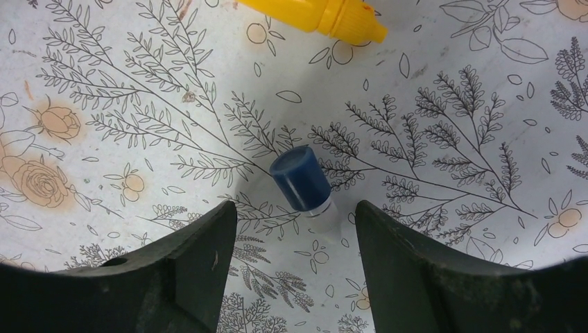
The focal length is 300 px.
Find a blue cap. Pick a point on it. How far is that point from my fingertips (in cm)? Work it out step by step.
Where the fingertips would meet: pixel (295, 206), depth ≈ 14.9 cm
Blue cap: pixel (297, 173), depth ≈ 12.7 cm
Forward = object depth − fingertip depth = 12.7 − 14.9 = -2.2 cm
Right of the fingertips ≈ 0.1 cm
Down from the fingertips ≈ -1.7 cm
Total distance = √(forward² + right² + down²) = √((-2.2)² + 0.1² + (-1.7)²) = 2.8 cm
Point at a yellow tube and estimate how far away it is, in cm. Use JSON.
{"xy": [344, 20], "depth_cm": 10.7}
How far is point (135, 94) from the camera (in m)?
0.138
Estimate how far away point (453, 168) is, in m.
0.142
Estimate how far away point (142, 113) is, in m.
0.141
